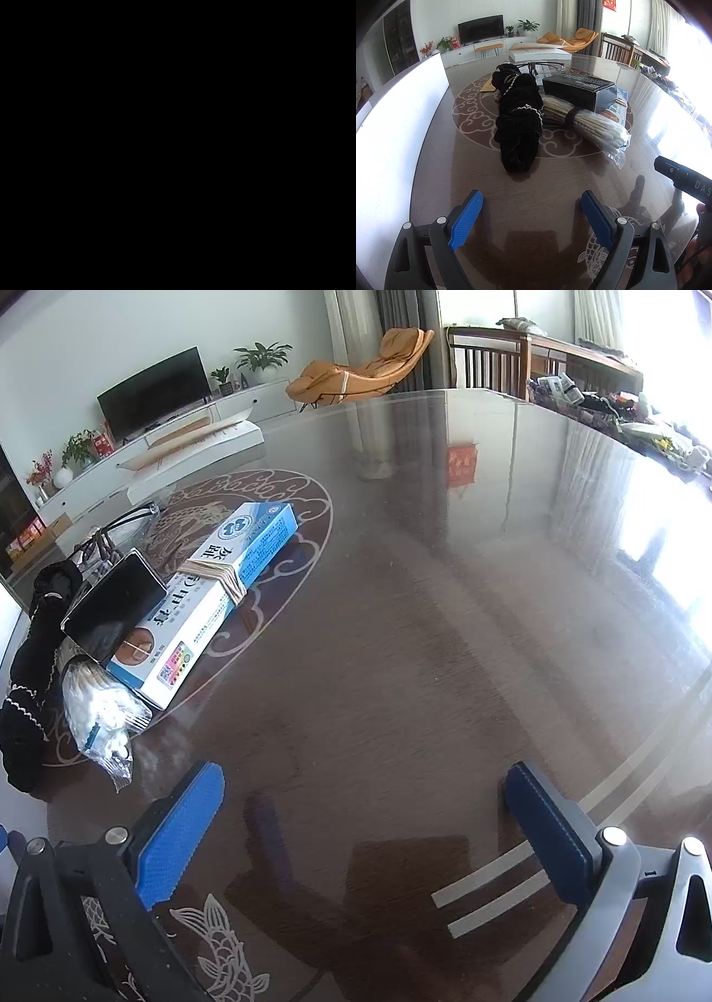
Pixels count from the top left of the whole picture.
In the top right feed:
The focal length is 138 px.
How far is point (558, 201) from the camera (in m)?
0.120
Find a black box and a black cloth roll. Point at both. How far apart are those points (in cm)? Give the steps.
Black box: at (581, 88), depth ≈ 14.5 cm
Black cloth roll: at (519, 120), depth ≈ 12.5 cm
Gap across the image ≈ 8.6 cm
Depth gap = 14.5 - 12.5 = 2.0 cm
Total distance = sqrt(gap across the image^2 + depth gap^2) = sqrt(8.6^2 + 2.0^2) = 8.8 cm
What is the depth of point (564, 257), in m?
0.089
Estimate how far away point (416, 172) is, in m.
0.136
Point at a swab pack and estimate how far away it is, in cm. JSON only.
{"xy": [591, 129], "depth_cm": 13.9}
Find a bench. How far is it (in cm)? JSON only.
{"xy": [488, 47], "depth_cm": 183.3}
